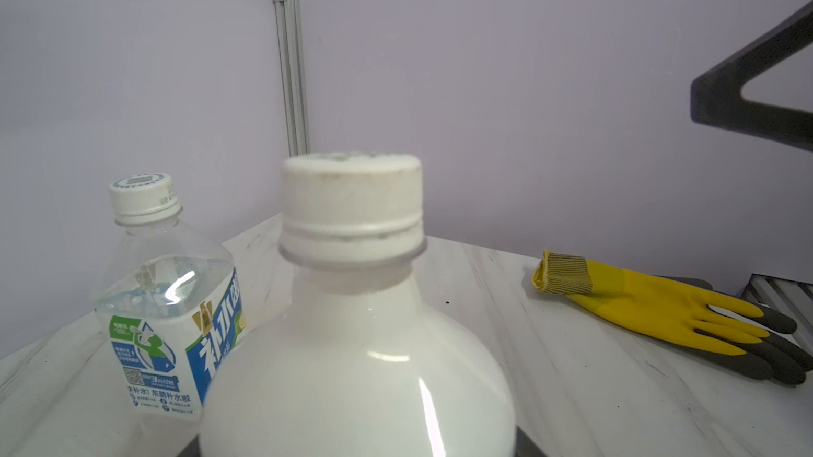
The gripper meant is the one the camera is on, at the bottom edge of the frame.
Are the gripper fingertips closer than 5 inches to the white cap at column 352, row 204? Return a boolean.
true
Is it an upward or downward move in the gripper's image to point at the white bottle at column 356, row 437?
I'd say up.
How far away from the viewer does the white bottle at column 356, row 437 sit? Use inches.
Roughly 2.4 inches from the viewpoint.
